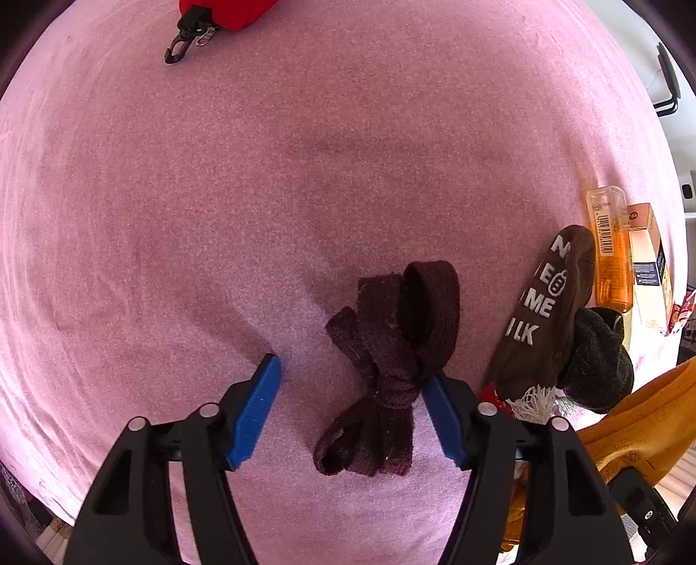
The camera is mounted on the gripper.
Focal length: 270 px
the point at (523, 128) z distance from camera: 10.8cm
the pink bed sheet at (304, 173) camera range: 10.1cm
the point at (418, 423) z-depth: 11.9cm
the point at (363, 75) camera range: 9.7cm
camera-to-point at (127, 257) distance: 9.5cm
